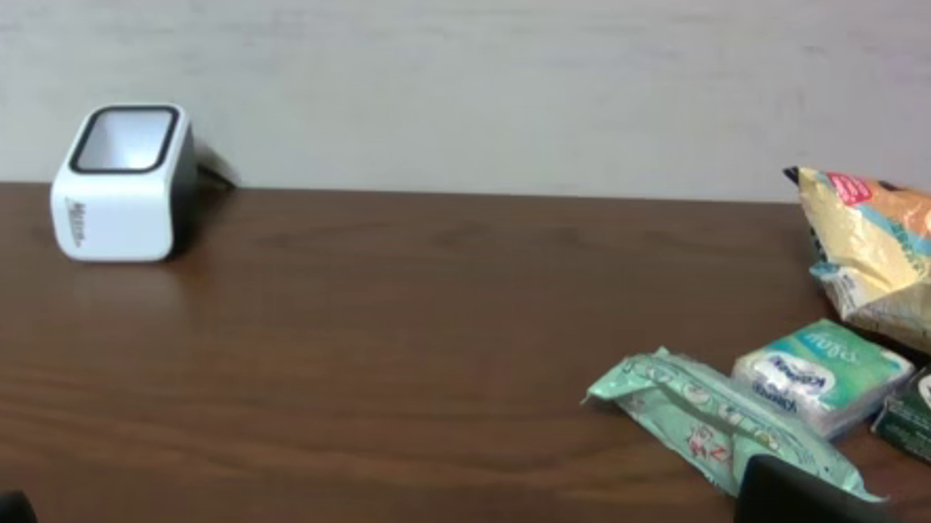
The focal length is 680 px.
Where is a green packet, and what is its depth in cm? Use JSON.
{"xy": [709, 419], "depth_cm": 30.1}
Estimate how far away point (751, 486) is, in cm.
8.7
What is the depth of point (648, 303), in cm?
44.7
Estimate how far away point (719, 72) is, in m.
0.525
